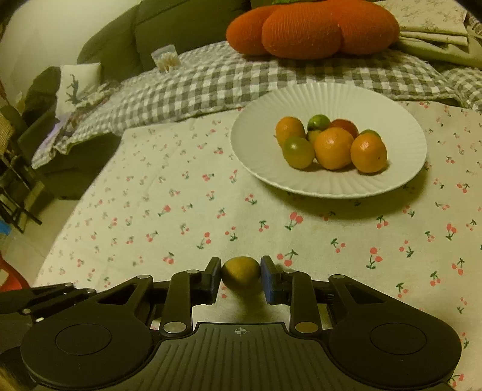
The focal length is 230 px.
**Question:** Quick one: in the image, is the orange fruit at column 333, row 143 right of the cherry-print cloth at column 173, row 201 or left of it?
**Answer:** Right.

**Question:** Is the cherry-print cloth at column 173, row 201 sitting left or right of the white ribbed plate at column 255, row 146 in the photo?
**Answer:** Left.

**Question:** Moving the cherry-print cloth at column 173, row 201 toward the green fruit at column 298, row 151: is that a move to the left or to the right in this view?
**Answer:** Right.

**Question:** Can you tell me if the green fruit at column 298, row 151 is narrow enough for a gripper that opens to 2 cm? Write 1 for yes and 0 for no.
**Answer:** 0

